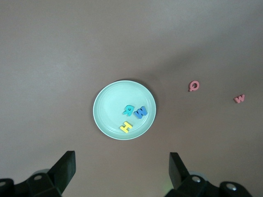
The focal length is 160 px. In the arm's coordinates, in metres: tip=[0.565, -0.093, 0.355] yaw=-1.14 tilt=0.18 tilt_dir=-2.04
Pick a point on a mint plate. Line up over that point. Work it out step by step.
Mint plate: at (109, 106)
Where the gripper would land: (116, 94)
Offset right in the image ≈ -0.025 m
Offset up in the image ≈ -0.039 m
Image right, in the arm's axes = (cos(yaw), sin(yaw)) = (cos(-1.14), sin(-1.14)) = (0.418, -0.909)
Image up, in the arm's axes = (-sin(yaw), cos(yaw)) = (0.909, 0.418)
Move = offset right × image right + offset up × image up = -0.025 × (0.418, -0.909) + (-0.039) × (0.909, 0.418) = (-0.046, 0.006) m
Target = tip + move = (0.565, -0.093) + (-0.046, 0.006) = (0.519, -0.087) m
Distance to move = √((-0.046)² + 0.006²) = 0.046 m
Lined up before moving (within 0.02 m)? 0.046 ≥ 0.02, so no
